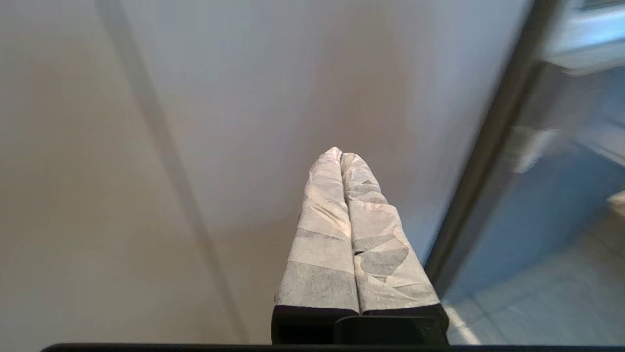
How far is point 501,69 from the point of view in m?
0.526

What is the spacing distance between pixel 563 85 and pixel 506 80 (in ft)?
0.291

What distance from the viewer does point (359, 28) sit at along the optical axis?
37.3 centimetres

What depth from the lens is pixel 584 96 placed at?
51.5 centimetres

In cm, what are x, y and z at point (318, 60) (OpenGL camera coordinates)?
(1.1, 13.9, -37.7)

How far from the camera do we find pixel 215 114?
0.364 meters

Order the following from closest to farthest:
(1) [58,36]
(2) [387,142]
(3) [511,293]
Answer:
1. (1) [58,36]
2. (2) [387,142]
3. (3) [511,293]

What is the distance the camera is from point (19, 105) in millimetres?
281

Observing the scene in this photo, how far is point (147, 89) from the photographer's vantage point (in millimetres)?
317

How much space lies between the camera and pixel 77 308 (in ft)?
1.534

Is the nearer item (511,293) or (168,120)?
(168,120)

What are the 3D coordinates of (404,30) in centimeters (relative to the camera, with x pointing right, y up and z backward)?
(11.8, 18.6, -40.0)

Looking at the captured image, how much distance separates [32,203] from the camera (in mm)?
340

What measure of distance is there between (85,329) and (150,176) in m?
0.315

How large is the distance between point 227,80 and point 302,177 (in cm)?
18.9

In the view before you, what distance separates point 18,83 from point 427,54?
1.466ft

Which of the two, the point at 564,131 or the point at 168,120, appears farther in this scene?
the point at 564,131

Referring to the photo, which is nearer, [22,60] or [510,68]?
[22,60]

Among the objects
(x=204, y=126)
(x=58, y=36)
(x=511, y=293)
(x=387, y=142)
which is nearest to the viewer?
(x=58, y=36)

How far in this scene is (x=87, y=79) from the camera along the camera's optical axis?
0.948ft

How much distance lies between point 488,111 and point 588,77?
146mm

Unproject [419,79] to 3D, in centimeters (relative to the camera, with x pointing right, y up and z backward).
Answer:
(15.8, 14.4, -46.3)

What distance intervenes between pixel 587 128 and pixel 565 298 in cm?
71.6
